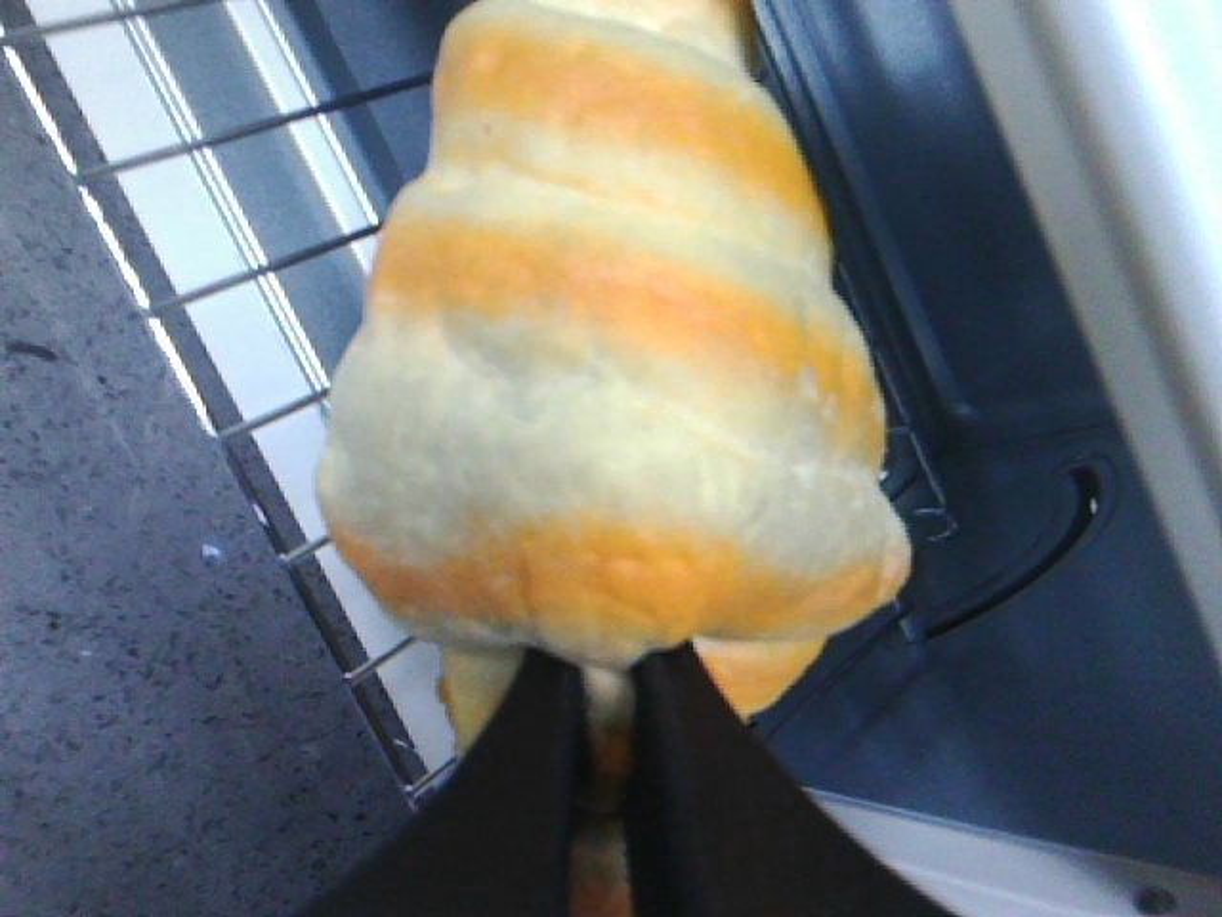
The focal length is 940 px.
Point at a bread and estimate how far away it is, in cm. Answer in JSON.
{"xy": [604, 453], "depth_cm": 10.1}
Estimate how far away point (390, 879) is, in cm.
6.4
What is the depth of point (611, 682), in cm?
9.7
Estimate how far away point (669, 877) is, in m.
0.07
